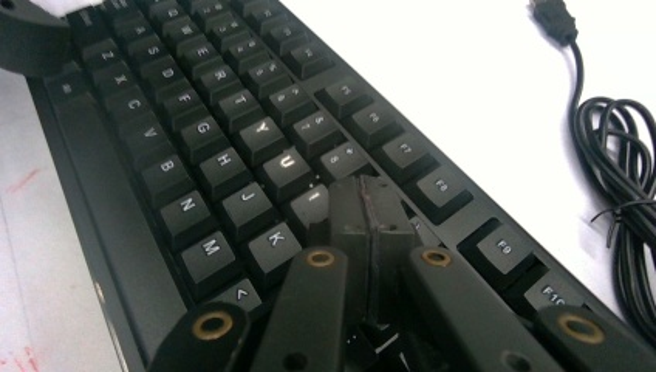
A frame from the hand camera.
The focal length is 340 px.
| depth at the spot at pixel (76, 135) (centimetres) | 13 |
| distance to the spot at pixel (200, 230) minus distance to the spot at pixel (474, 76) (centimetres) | -7 |
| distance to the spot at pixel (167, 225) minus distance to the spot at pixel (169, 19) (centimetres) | -6 |
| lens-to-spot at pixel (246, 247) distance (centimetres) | 11 |
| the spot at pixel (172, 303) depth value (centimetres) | 10 |
